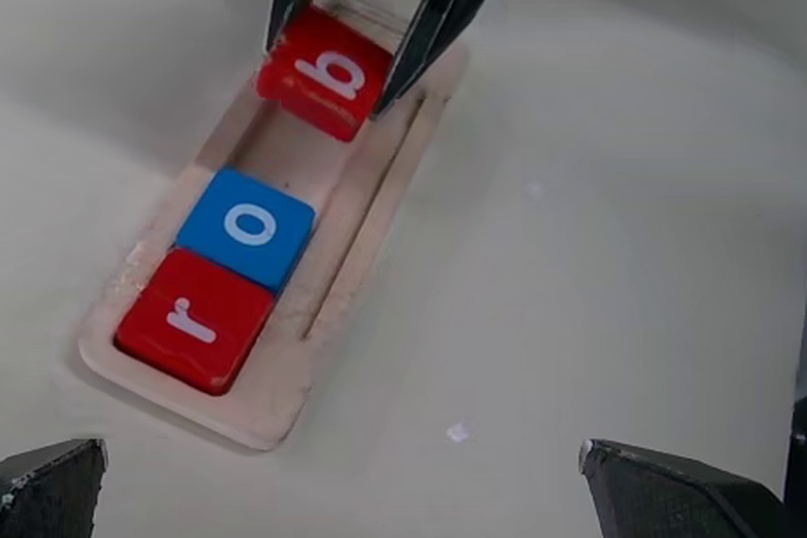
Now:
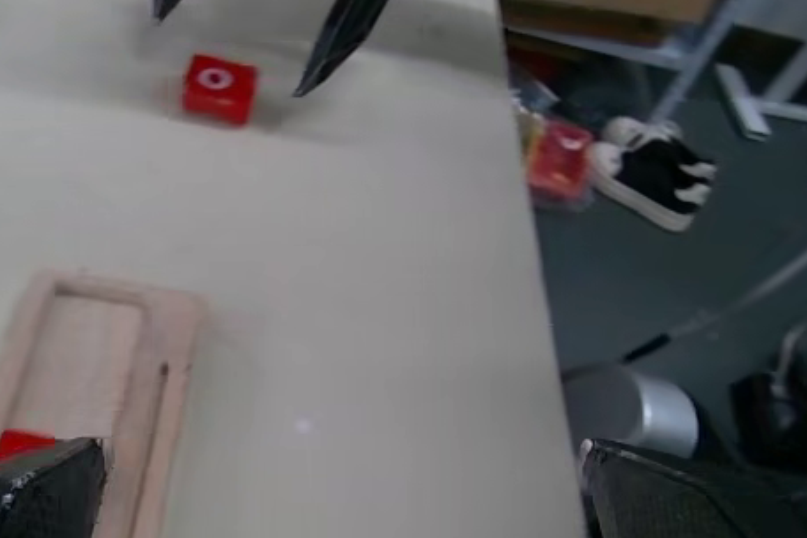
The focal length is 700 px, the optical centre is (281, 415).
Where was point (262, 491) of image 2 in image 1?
[487, 229]
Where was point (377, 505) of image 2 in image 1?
[593, 278]
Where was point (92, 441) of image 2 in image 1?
on the gripper
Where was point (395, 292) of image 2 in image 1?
[660, 102]
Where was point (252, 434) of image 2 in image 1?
[489, 179]
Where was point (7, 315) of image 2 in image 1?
hidden
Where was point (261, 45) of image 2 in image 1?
out of view
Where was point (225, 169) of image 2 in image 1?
out of view
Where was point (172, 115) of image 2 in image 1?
out of view
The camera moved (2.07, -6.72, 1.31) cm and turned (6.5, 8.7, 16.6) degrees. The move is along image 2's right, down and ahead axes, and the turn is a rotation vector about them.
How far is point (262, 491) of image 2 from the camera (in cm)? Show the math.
Match in image 1: (487, 229)
Lens distortion: small
With the camera's turn undone = (487, 229) rotated by (-6.5, -8.7, -16.6) degrees = (326, 282)
Parallax in y = 282 - 491 = -209 px
Pixels from centre = 282 - 415 = -133 px
Depth = (focal length * move down - pixels from centre * move ahead) / parallax = (700 * (-6.72) - (-133) * 1.31) / (-209) = (-4704 - (-174.23)) / (-209) = -4529.77 / (-209) = 21.7 cm
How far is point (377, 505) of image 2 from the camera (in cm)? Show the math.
Match in image 1: (593, 278)
Lens distortion: small
With the camera's turn undone = (593, 278) rotated by (-6.5, -8.7, -16.6) degrees = (433, 300)
Parallax in y = 300 - 505 = -205 px
Pixels from centre = 300 - 415 = -115 px
Depth = (focal length * move down - pixels from centre * move ahead) / parallax = (700 * (-6.72) - (-115) * 1.31) / (-205) = (-4704 - (-150.65)) / (-205) = -4553.35 / (-205) = 22.2 cm
